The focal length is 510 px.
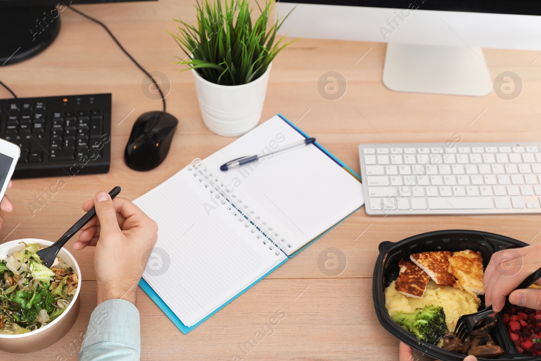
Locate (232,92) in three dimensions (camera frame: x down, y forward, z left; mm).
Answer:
(-155, 890, 67)

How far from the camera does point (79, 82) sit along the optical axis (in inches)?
40.6

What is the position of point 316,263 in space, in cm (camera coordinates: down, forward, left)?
(13, 83, -7)

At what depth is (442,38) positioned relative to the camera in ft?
3.25

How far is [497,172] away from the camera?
0.93 metres

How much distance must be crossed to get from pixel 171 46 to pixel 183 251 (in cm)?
51

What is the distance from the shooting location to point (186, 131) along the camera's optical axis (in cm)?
98

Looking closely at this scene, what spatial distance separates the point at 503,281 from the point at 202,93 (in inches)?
22.4

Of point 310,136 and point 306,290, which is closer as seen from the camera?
point 306,290

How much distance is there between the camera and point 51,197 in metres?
0.88

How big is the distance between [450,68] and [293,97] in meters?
0.34

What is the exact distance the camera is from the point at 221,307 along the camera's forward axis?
0.77m

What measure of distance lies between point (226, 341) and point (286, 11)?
0.61 m

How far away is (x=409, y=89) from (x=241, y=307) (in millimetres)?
582

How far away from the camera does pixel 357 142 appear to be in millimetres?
982

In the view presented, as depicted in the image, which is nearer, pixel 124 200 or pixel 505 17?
pixel 124 200

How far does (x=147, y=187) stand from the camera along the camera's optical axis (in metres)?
0.90

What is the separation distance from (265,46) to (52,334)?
0.59 metres

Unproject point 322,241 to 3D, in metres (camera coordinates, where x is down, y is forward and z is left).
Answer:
(0.10, 0.85, -0.09)

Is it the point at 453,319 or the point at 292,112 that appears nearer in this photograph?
the point at 453,319

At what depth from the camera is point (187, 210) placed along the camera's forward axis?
2.85 feet
